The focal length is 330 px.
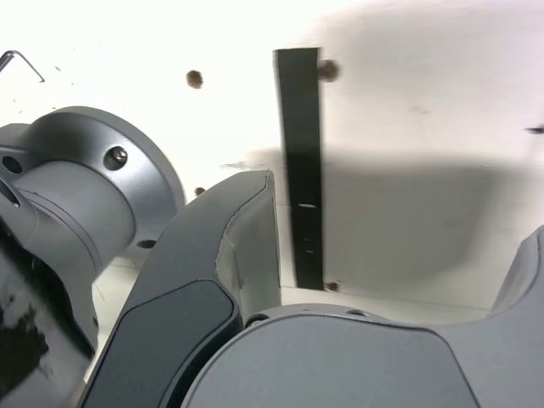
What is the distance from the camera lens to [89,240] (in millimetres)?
159

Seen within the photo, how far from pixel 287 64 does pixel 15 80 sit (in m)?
0.154

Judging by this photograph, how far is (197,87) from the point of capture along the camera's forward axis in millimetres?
161

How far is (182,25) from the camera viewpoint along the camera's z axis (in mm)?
146

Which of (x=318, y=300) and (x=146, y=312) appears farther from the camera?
(x=318, y=300)

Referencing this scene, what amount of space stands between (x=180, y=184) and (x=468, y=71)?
153mm

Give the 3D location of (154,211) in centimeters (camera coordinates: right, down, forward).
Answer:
(-6.7, 0.4, 19.3)

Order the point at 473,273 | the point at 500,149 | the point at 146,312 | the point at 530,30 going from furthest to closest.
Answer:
the point at 473,273, the point at 500,149, the point at 530,30, the point at 146,312

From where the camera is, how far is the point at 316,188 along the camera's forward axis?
0.178 meters

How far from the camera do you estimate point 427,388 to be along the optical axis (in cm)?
4.9

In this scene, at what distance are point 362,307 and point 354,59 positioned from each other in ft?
0.515

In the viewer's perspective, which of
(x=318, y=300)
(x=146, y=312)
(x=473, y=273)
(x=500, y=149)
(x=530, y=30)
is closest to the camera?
(x=146, y=312)

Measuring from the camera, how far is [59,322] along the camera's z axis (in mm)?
149

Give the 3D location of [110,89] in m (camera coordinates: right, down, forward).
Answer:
(-0.083, -0.060, 0.172)

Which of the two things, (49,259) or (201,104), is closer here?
(49,259)

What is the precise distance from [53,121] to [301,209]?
0.142 meters

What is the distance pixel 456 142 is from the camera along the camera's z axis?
0.148 meters

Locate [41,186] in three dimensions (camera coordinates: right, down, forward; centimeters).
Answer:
(-10.8, -0.9, 15.6)

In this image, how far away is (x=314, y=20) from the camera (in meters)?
0.133

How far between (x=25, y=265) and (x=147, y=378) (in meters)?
0.108

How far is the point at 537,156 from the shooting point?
14.3cm

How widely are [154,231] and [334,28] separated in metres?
0.147

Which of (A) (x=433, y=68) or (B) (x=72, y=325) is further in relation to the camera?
(B) (x=72, y=325)
